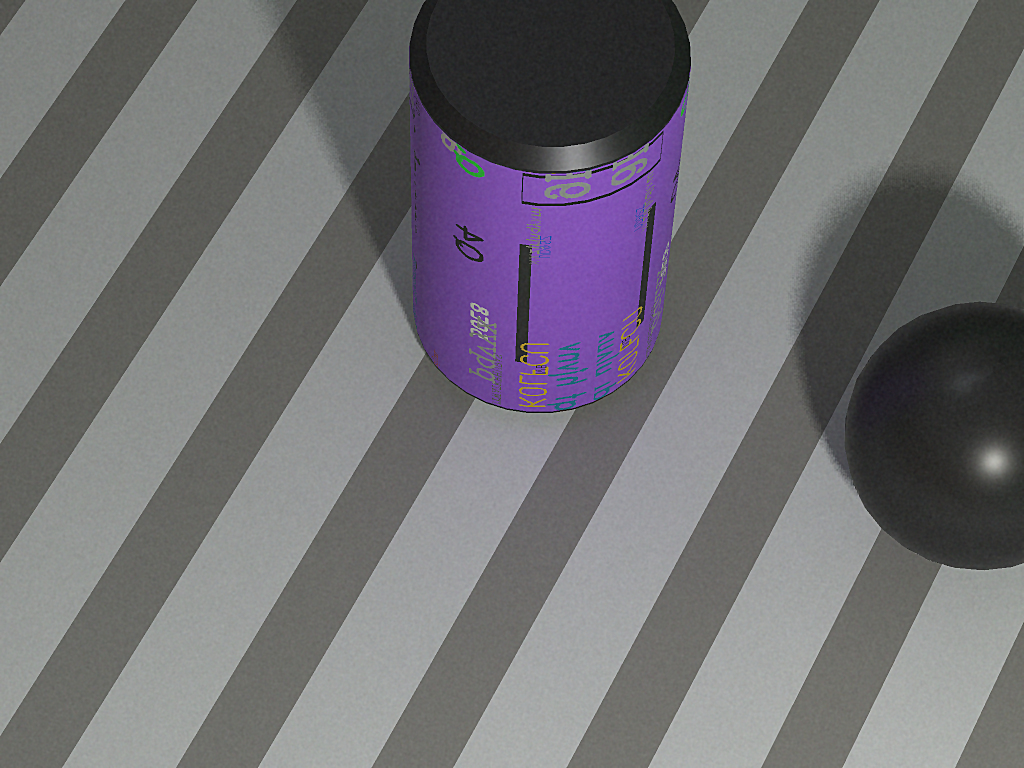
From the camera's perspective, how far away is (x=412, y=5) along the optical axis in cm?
90.4

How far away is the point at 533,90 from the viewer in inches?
29.23

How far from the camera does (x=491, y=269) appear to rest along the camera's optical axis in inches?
30.64

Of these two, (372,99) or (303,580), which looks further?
(372,99)

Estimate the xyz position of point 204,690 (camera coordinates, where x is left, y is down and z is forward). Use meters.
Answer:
(0.076, 0.076, 0.799)

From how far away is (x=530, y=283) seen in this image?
779 mm

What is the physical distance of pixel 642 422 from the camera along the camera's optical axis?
839 mm

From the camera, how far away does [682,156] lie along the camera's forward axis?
0.88 m

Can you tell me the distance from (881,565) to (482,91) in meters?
0.17

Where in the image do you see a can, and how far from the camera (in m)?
[544,191], 0.743 m

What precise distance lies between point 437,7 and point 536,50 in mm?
26

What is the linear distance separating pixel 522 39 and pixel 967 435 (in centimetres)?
14.2

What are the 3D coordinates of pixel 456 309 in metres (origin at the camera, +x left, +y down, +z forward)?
(0.014, -0.019, 0.805)

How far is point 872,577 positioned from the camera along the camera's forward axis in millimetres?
818

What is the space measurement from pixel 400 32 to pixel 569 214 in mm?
164

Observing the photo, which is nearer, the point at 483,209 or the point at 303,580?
the point at 483,209

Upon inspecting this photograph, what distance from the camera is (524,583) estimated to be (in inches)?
32.11

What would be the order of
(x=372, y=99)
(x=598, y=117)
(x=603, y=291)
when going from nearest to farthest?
(x=598, y=117) → (x=603, y=291) → (x=372, y=99)
